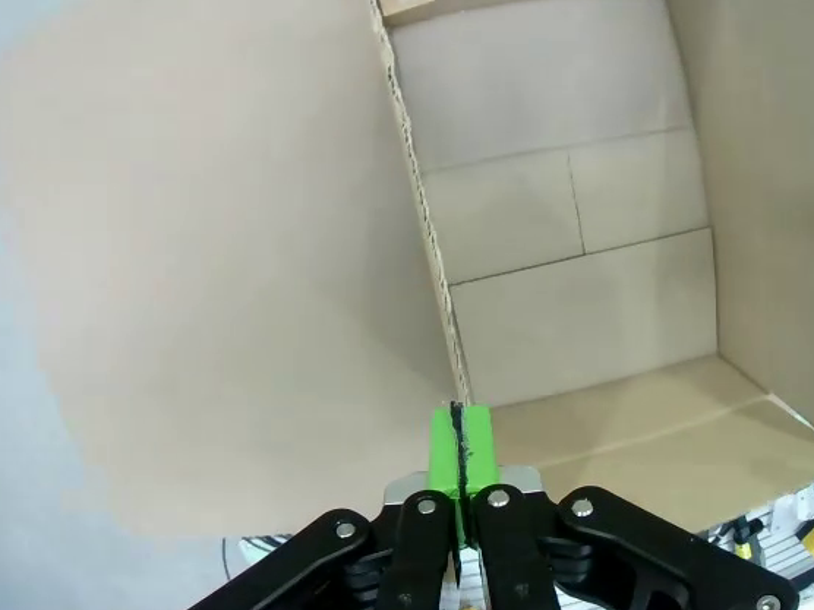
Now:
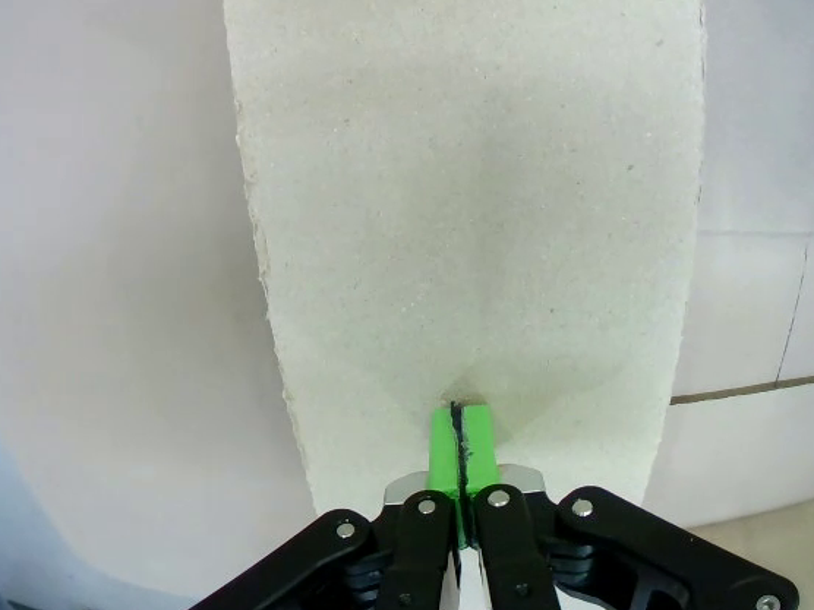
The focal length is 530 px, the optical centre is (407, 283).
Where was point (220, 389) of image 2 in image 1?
[221, 324]
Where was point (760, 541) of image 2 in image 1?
[634, 391]
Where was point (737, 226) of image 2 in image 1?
[507, 154]
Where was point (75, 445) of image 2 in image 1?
[122, 404]
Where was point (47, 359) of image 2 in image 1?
[104, 334]
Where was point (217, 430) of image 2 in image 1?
[222, 358]
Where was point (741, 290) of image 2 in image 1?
[526, 193]
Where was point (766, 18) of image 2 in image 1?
[492, 32]
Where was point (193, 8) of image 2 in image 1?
[189, 97]
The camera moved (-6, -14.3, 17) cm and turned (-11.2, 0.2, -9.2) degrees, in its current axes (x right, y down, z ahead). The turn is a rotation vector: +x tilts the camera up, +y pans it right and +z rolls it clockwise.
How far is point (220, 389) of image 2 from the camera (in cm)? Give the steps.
In image 1: (221, 324)
Lens distortion: too large to triangulate
Estimated depth: about 29.5 cm
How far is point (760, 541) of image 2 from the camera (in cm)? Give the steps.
In image 1: (634, 391)
Lens distortion: too large to triangulate
Estimated depth: about 28.7 cm
